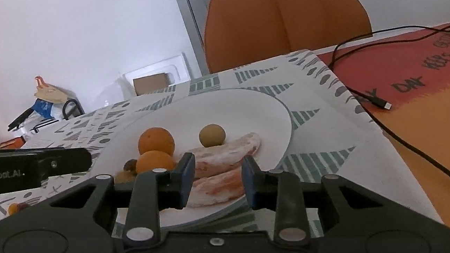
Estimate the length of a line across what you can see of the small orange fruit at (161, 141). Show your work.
Actual span ≈ 4.0 cm
Edges: (138, 140), (174, 142)
Span in the image = √((174 - 138)² + (142 - 140)²) = 36 px
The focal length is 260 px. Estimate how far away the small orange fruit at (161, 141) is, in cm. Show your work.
Depth = focal length · actual span / span in the image = 260 · 4.0 / 36 = 28.9 cm
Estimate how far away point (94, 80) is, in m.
1.778
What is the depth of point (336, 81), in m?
0.295
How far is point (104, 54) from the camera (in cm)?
170.3
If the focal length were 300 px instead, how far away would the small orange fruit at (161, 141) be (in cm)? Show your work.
Depth = focal length · actual span / span in the image = 300 · 4.0 / 36 = 33.3 cm
